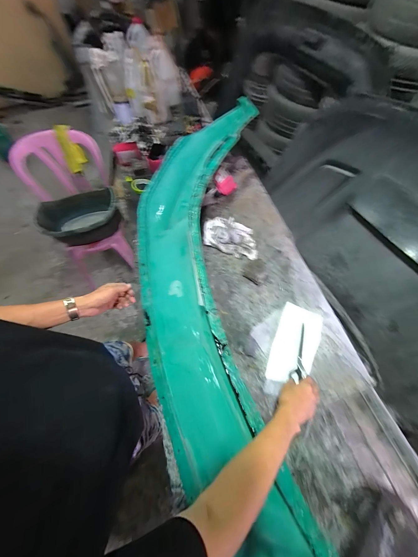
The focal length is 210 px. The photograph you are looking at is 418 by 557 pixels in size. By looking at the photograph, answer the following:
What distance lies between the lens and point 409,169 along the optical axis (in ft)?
3.285

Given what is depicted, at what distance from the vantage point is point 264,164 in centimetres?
200.6

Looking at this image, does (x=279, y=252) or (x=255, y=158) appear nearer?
(x=279, y=252)

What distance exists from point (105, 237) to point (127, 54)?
107.9 centimetres

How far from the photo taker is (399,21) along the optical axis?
124.0 cm

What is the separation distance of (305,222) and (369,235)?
382 millimetres

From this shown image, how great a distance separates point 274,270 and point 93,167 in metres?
1.208

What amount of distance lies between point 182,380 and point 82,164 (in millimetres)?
1305

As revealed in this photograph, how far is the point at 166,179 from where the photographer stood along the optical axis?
90.1cm

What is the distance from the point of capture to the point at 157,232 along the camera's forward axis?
32.87 inches

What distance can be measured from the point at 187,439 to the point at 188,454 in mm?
31

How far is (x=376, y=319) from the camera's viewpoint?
118.1 centimetres

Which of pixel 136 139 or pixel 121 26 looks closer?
pixel 136 139

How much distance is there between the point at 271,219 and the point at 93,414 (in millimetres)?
935

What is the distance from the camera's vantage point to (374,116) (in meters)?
1.035

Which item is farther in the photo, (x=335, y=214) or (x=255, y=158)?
(x=255, y=158)

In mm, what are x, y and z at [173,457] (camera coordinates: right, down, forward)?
(-91, 465, 536)

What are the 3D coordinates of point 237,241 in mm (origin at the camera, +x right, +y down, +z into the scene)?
(119, -154, 861)

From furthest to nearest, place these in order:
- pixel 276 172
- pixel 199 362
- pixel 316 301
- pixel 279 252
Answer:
1. pixel 276 172
2. pixel 279 252
3. pixel 316 301
4. pixel 199 362

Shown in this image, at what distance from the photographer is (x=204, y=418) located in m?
0.559

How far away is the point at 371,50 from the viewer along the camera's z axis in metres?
1.116

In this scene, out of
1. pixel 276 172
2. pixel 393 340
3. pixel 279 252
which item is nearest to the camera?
pixel 279 252

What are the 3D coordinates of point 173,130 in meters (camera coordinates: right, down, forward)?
(-0.226, -0.941, 1.313)
